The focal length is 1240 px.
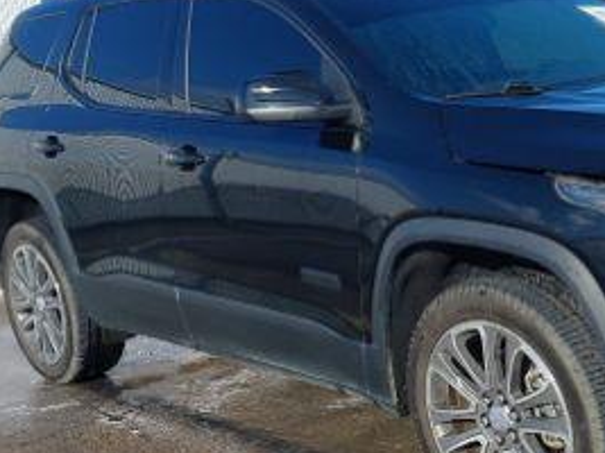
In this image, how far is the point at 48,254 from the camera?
5.83 metres

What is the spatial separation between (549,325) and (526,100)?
0.76m

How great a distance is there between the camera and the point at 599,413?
3.24 metres

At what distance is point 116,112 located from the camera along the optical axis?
16.8 ft

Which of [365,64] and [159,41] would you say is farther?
[159,41]

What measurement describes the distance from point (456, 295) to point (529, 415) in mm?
405

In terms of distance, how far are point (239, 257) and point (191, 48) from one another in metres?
0.86

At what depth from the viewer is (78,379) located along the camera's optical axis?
238 inches

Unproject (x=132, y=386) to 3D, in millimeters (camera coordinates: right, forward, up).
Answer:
(-795, 5996, -757)

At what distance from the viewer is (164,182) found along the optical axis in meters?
4.78

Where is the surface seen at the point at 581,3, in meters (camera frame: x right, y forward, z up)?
(1.10, 4.82, 0.89)

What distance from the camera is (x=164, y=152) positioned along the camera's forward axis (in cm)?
475

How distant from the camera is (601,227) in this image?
3.12m

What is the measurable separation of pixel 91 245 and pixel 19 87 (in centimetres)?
102

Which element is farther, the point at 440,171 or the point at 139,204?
the point at 139,204

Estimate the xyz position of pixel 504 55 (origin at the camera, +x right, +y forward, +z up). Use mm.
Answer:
(697, 4240, 594)

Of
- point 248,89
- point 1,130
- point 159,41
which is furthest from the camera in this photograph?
point 1,130

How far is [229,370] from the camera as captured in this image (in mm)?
6020

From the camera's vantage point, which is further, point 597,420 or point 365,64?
point 365,64

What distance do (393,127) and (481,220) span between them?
0.51 m

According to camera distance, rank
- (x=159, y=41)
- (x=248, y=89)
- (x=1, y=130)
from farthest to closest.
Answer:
(x=1, y=130), (x=159, y=41), (x=248, y=89)

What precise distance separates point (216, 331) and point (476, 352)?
54.4 inches

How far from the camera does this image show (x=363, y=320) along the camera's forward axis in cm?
396
